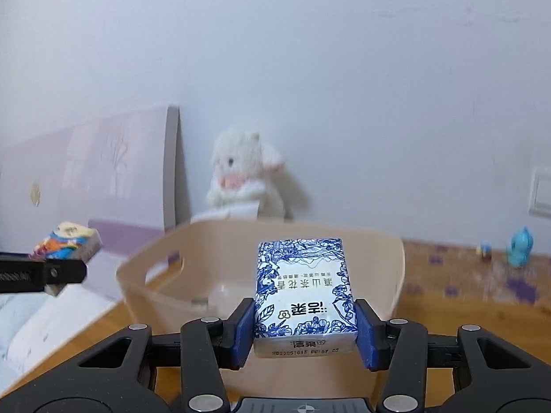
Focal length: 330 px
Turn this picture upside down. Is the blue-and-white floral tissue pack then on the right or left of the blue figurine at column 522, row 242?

Right.

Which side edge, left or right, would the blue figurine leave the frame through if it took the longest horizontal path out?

Left.

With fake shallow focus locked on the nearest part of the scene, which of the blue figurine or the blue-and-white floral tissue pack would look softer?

The blue figurine.

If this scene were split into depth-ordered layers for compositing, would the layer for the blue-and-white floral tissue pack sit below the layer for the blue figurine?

No.

